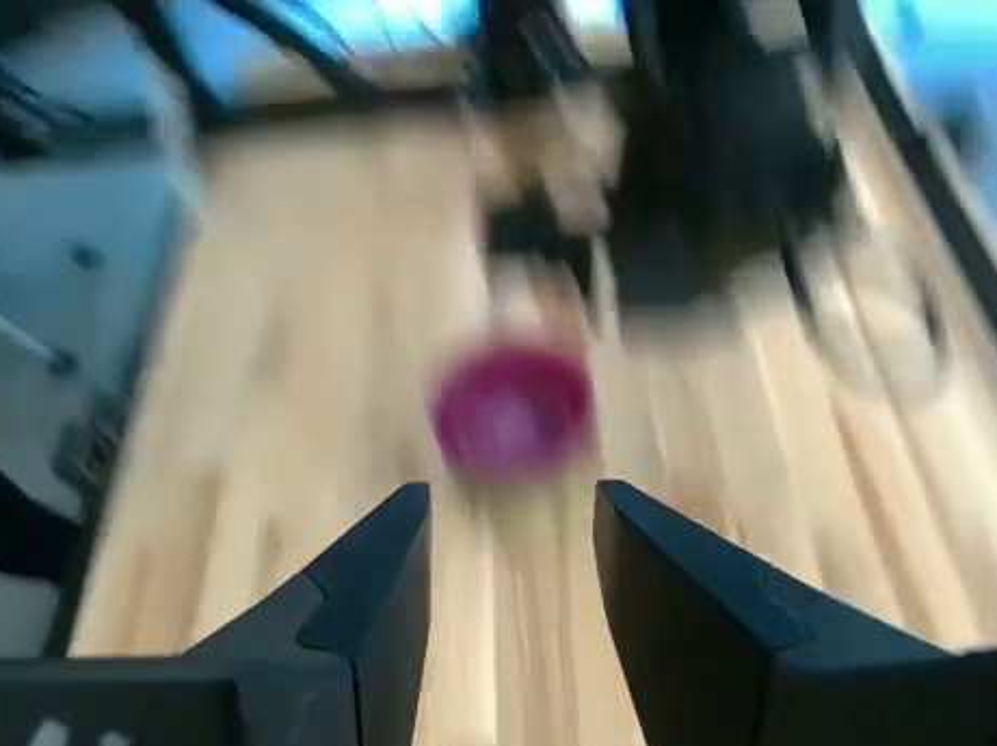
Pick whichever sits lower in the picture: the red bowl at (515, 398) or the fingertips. The fingertips.
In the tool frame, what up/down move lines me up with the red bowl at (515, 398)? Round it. Down: 0.15 metres.
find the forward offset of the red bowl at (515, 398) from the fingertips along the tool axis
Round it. Approx. 0.42 metres.
